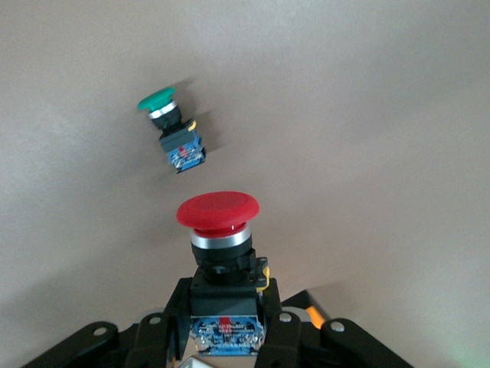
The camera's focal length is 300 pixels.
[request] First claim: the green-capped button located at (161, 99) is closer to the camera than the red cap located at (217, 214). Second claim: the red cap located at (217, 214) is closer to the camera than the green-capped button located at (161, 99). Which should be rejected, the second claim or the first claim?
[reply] the first claim
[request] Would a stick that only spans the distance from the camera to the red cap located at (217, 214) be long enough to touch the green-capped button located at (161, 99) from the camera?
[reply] no
